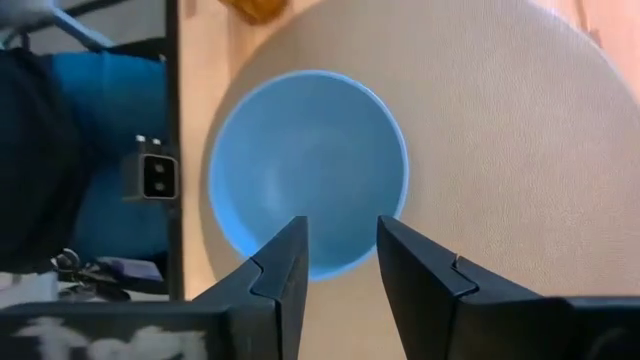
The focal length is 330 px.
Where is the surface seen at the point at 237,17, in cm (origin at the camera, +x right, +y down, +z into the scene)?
(-8.7, -17.3, 34.8)

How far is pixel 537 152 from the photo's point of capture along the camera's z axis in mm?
250

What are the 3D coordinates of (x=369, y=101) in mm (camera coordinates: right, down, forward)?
(39, -59, 249)

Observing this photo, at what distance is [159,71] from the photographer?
61.7cm

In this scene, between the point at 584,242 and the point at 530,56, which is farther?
the point at 530,56

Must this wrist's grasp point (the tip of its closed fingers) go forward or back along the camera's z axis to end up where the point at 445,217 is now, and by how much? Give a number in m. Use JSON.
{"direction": "forward", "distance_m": 0.157}

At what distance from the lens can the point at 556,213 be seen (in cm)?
24.2

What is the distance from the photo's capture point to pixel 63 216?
57.8cm

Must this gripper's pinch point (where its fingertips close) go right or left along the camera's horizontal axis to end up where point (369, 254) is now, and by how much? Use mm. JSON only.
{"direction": "right", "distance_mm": 30}

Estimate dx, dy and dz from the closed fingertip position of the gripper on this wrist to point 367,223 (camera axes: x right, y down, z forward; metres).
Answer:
(0.030, 0.019, 0.164)

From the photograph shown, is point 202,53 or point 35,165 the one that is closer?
point 202,53

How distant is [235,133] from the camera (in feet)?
0.980

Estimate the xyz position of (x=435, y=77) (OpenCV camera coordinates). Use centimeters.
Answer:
(10.0, -8.7, 27.9)

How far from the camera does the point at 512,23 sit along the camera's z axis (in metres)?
0.264

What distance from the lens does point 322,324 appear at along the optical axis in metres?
0.288

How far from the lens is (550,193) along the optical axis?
24.5 centimetres

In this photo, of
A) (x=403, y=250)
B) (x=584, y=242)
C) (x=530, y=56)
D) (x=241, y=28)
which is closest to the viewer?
(x=403, y=250)

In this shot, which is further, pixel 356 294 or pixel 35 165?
pixel 35 165

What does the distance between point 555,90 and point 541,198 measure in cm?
8.5

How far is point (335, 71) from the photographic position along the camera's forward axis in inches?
12.12

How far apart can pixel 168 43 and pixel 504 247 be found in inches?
15.76

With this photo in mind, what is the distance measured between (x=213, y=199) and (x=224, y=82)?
129 mm

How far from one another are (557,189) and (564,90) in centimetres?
7.7

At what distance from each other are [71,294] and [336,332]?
65.9 centimetres

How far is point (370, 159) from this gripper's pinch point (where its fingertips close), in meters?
0.172

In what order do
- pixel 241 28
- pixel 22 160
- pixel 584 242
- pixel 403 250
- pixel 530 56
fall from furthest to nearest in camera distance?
pixel 22 160 → pixel 241 28 → pixel 530 56 → pixel 584 242 → pixel 403 250

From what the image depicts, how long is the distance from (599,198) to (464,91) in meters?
0.126
